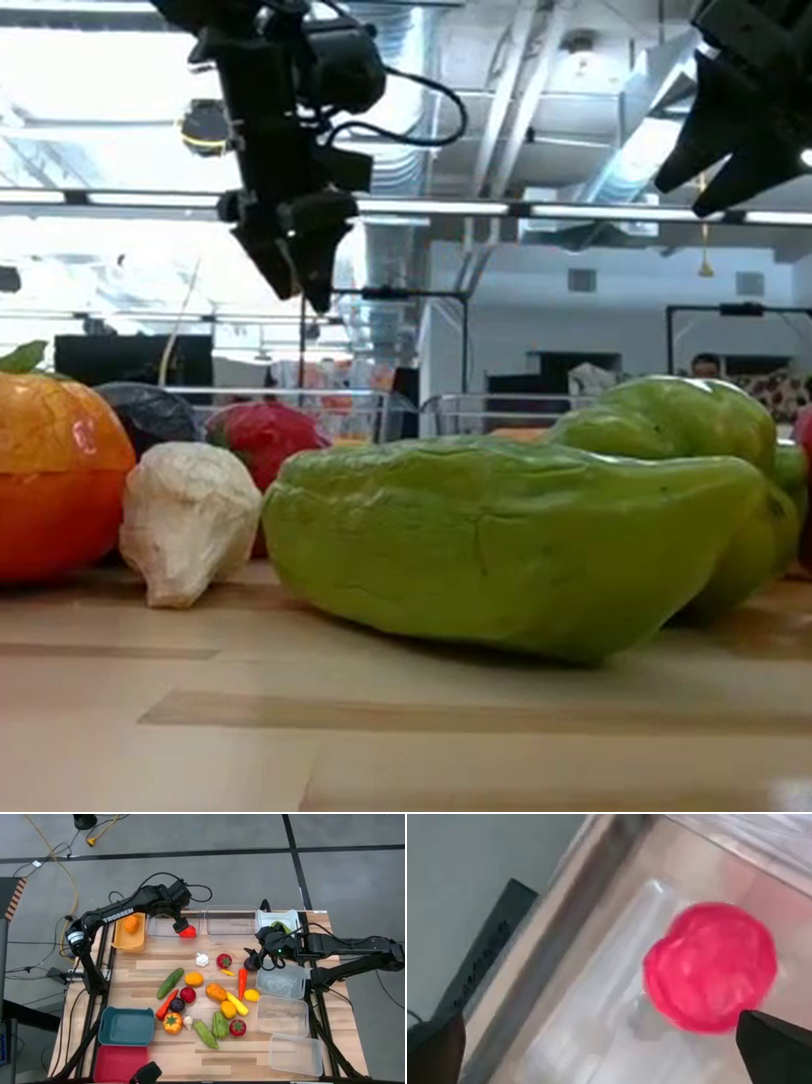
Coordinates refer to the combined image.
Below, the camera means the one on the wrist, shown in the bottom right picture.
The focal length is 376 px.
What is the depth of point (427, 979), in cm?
139.8
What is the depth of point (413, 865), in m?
1.451
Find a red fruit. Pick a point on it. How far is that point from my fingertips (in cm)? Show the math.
Where the fingertips would meet: pixel (601, 1030), depth ≈ 11.0 cm
Red fruit: pixel (710, 967), depth ≈ 20.7 cm
Ahead = object depth − fingertip depth = 20.7 − 11.0 = 9.7 cm
Right of the fingertips ≈ 7.0 cm
Down from the fingertips ≈ -1.8 cm
Straight-line distance = √(ahead² + right² + down²) = √(9.7² + 7.0² + (-1.8)²) = 12.1 cm
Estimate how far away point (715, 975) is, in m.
0.206
